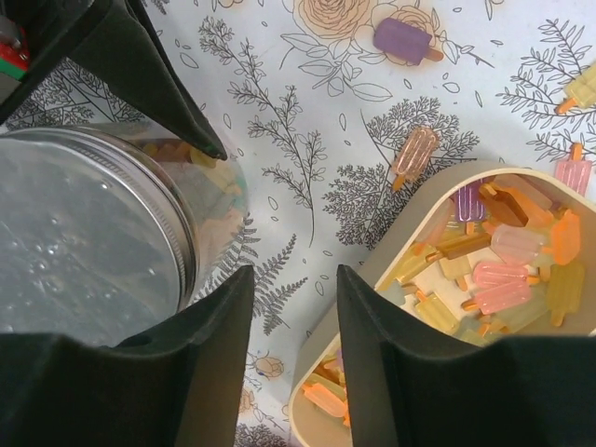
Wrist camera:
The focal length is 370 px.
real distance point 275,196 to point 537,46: 151 mm
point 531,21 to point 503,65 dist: 21 mm
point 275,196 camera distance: 210 mm
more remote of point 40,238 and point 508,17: Point 508,17
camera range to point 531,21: 172 mm
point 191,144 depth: 155 mm
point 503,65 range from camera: 179 mm
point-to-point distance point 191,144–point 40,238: 67 mm
